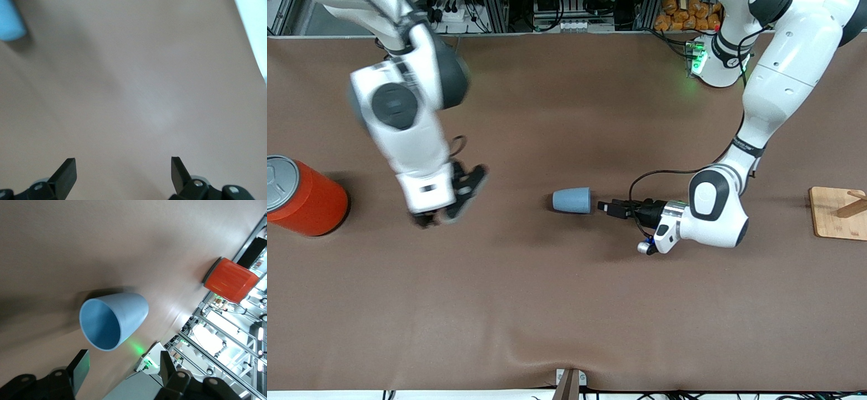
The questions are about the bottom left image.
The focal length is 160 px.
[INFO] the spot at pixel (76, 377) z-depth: 125mm
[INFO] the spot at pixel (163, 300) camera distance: 513mm
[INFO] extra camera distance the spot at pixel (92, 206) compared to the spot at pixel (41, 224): 23mm
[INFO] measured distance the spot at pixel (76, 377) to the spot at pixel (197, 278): 675mm
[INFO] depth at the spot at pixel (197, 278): 700mm
